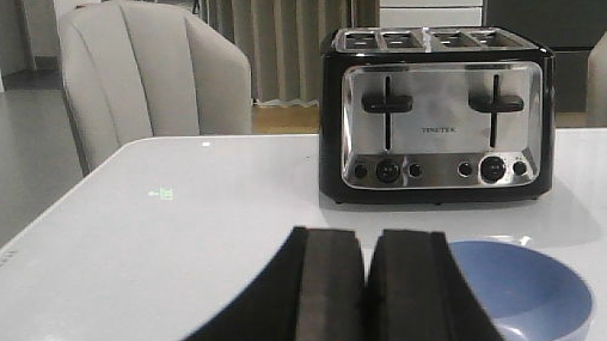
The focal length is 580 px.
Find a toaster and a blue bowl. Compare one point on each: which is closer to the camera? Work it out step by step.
Toaster: pixel (436, 115), depth ~ 63.0 cm
Blue bowl: pixel (523, 303), depth ~ 44.3 cm
Compare the depths: 44.3 < 63.0
Closer to the camera: blue bowl
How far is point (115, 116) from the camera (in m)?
1.53
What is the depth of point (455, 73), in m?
0.62
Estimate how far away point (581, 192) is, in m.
0.70
